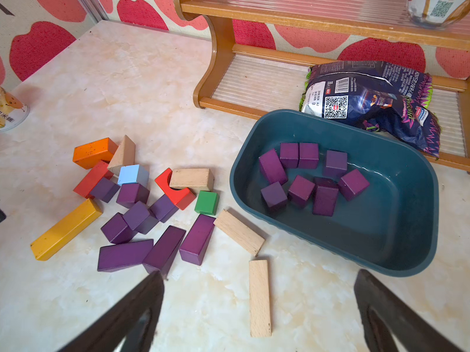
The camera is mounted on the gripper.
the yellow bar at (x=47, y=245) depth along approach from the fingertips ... 15 cm
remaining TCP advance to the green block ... 19 cm
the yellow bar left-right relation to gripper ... Left
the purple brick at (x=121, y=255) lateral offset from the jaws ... Left by 19 cm
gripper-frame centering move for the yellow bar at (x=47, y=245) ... Left by 31 cm, down by 13 cm
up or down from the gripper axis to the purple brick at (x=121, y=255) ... Down
